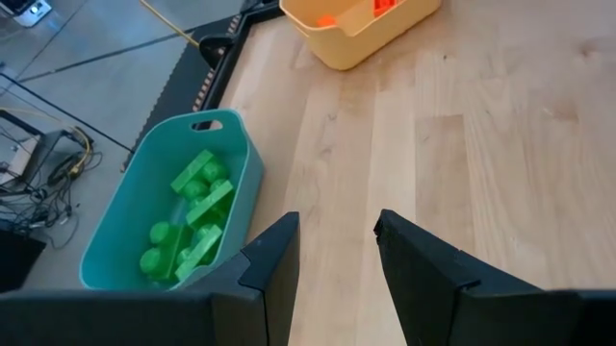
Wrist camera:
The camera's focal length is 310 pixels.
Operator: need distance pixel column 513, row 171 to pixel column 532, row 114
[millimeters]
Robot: about 66 millimeters
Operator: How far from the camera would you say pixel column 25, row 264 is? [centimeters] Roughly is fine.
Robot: about 177 centimeters
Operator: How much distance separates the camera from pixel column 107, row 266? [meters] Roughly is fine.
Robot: about 0.31 meters
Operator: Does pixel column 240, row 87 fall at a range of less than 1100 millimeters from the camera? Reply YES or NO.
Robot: YES
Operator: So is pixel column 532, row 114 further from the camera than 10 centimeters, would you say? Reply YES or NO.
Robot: YES
